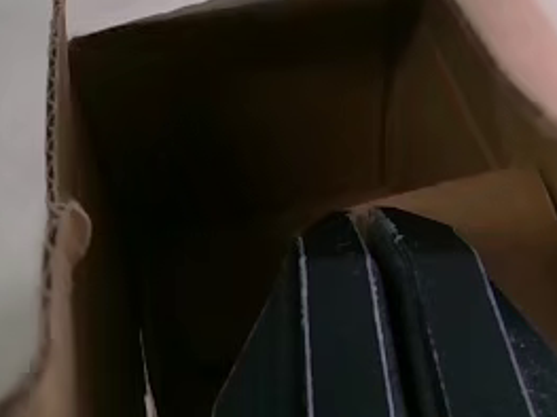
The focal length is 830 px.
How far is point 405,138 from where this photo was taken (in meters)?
0.15

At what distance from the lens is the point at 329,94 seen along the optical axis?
0.15 metres

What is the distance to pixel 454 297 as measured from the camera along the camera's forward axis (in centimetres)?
7.3

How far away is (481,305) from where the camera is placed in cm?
7.2

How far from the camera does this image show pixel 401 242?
84 millimetres

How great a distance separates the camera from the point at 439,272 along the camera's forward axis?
0.253ft

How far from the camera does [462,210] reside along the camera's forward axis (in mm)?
107

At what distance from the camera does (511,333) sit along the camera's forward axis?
0.225 feet

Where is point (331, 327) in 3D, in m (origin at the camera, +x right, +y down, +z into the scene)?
(0.004, 0.010, 0.068)

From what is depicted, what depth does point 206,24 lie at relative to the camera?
0.459ft

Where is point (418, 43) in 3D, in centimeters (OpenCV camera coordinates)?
(2.4, -2.8, 14.1)

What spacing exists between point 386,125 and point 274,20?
3.0cm

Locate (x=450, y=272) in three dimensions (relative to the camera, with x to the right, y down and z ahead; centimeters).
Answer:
(1.6, 0.6, 7.7)

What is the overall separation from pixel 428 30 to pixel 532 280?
0.05m
